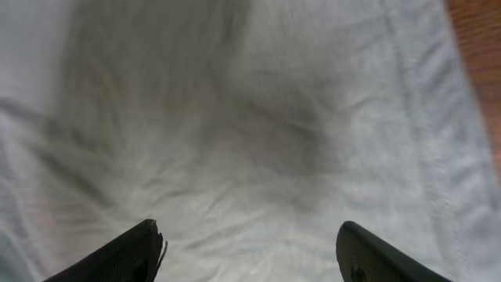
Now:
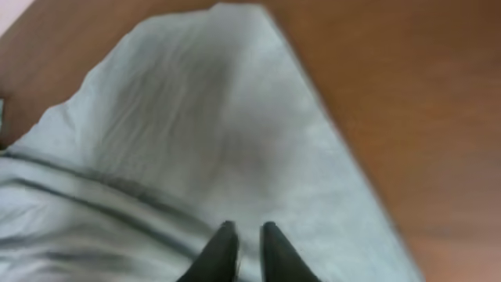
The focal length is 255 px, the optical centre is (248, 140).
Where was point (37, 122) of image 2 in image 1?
out of view
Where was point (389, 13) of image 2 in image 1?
out of view
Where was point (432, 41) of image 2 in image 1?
out of view
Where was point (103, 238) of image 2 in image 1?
[84, 138]
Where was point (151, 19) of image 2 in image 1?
out of view
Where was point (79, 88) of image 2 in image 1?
out of view
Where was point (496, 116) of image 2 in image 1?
out of view
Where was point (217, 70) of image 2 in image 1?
out of view
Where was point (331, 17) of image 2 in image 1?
out of view
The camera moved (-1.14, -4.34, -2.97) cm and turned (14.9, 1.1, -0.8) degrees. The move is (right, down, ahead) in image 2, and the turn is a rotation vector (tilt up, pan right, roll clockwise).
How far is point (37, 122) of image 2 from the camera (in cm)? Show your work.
Same point in image 1: out of view, so can't triangulate
Depth ≈ 33.0 cm
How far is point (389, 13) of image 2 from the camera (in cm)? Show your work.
Same point in image 1: out of view, so can't triangulate
Depth ≈ 15.8 cm
